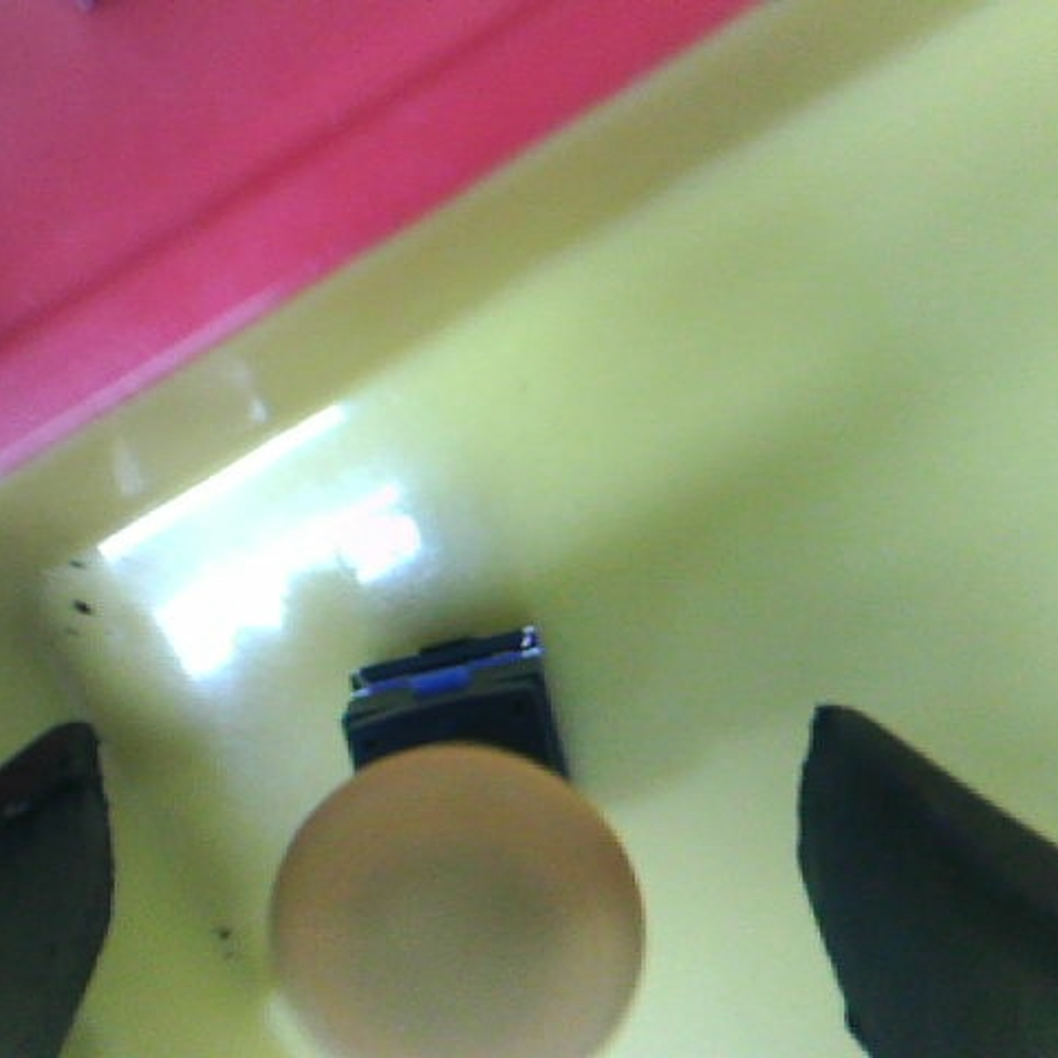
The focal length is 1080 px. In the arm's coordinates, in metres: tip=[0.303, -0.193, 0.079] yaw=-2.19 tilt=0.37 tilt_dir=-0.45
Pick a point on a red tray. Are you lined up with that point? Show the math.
Red tray: at (23, 203)
Spot straight below the gripper: (476, 801)
Gap right in the image ≈ -0.077 m
Gap up in the image ≈ 0.084 m
Image right, in the arm's axes = (cos(yaw), sin(yaw)) = (cos(-2.19), sin(-2.19)) = (-0.580, -0.814)
Image up, in the arm's axes = (-sin(yaw), cos(yaw)) = (0.814, -0.580)
Move = gap right × image right + gap up × image up = -0.077 × (-0.580, -0.814) + 0.084 × (0.814, -0.580) = (0.113, 0.014) m
Goal = tip + move = (0.303, -0.193) + (0.113, 0.014) = (0.416, -0.179) m
Length of the move = √(0.113² + 0.014²) = 0.114 m
Lined up (within 0.02 m)? 0.114 ≥ 0.02, so no
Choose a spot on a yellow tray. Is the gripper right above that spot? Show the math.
Yellow tray: at (761, 395)
Spot straight below the gripper: (476, 801)
Gap right in the image ≈ 0.043 m
Gap up in the image ≈ 0.049 m
Image right, in the arm's axes = (cos(yaw), sin(yaw)) = (cos(-2.19), sin(-2.19)) = (-0.580, -0.814)
Image up, in the arm's axes = (-sin(yaw), cos(yaw)) = (0.814, -0.580)
Move = gap right × image right + gap up × image up = 0.043 × (-0.580, -0.814) + 0.049 × (0.814, -0.580) = (0.015, -0.063) m
Goal = tip + move = (0.303, -0.193) + (0.015, -0.063) = (0.318, -0.256) m
Length of the move = √(0.015² + (-0.063)²) = 0.065 m
Lined up (within 0.02 m)? 0.065 ≥ 0.02, so no
